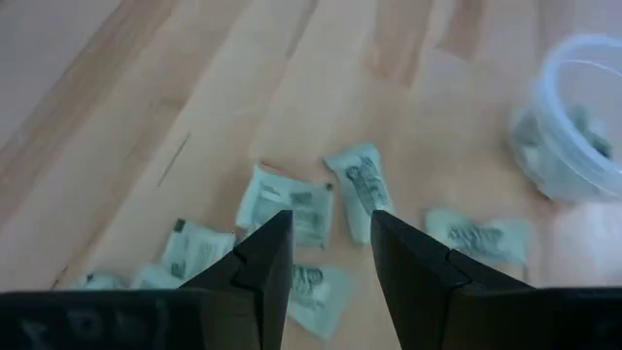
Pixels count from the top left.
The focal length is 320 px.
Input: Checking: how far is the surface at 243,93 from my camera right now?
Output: 20.0 centimeters
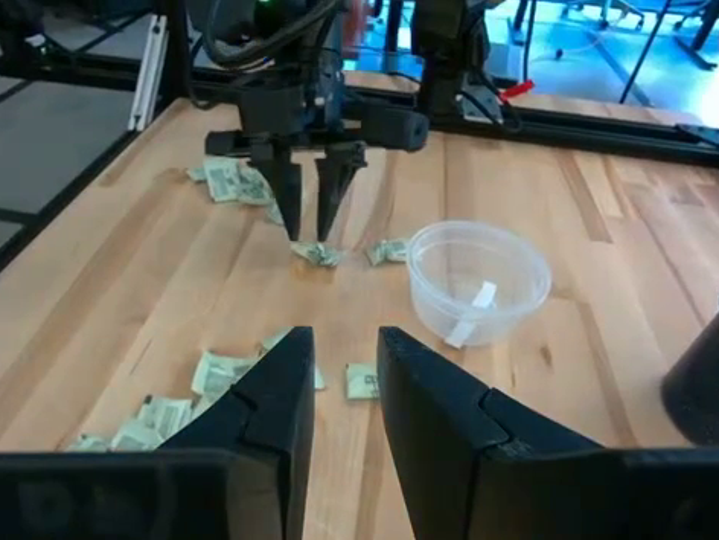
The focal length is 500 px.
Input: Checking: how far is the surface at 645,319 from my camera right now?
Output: 43.6 centimeters
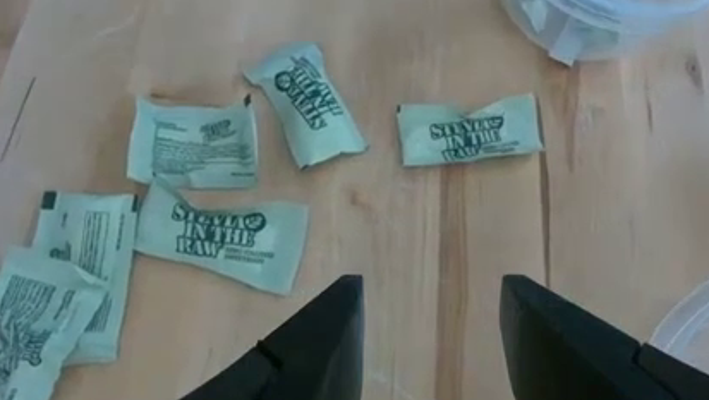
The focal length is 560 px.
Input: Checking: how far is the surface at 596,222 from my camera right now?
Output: 22.7 centimeters
